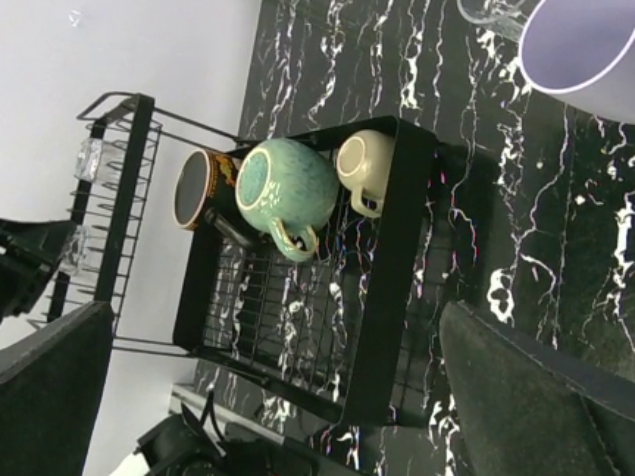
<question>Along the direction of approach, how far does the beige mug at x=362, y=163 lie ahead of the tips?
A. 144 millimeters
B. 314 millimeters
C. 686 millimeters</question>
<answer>B</answer>
